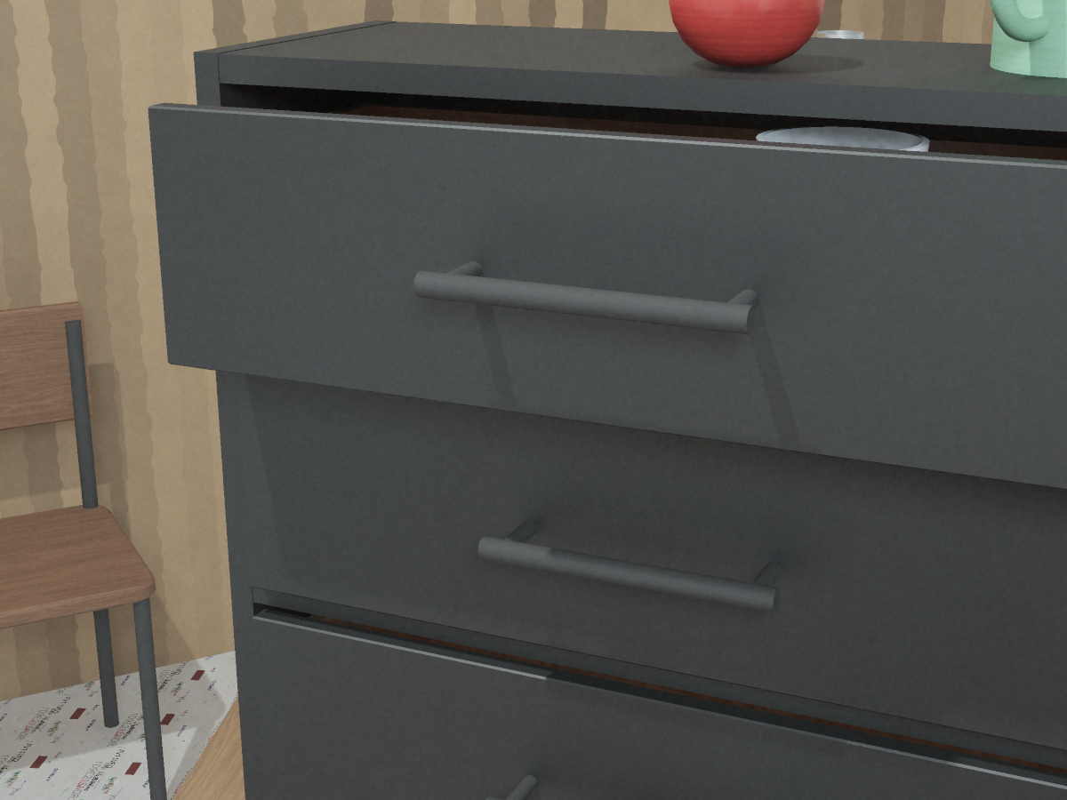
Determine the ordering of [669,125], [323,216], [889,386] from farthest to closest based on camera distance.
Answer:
[669,125]
[323,216]
[889,386]

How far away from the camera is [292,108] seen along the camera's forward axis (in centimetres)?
85.6

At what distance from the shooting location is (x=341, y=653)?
0.851 metres

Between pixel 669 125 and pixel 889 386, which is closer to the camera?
pixel 889 386

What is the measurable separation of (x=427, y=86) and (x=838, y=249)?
0.226 m

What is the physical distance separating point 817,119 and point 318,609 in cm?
37.0

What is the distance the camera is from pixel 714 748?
0.773 metres

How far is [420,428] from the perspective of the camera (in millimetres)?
790

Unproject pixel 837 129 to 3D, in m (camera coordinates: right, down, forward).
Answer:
(0.137, -0.122, 0.733)

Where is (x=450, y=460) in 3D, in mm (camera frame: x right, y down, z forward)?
(-40, 30, 788)

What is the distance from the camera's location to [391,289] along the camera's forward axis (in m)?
0.709

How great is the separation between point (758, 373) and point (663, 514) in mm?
121

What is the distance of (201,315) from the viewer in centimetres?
75.6

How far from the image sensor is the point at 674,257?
65.0 centimetres

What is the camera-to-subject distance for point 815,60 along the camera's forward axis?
75.0cm

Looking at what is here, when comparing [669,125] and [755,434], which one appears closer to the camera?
[755,434]

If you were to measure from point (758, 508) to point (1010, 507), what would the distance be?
0.360ft

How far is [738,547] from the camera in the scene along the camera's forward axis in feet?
2.418

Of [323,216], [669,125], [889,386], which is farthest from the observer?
[669,125]

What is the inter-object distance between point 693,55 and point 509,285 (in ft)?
0.635

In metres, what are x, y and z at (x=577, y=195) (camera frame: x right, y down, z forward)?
(0.018, -0.083, 0.660)

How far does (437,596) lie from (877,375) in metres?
0.281
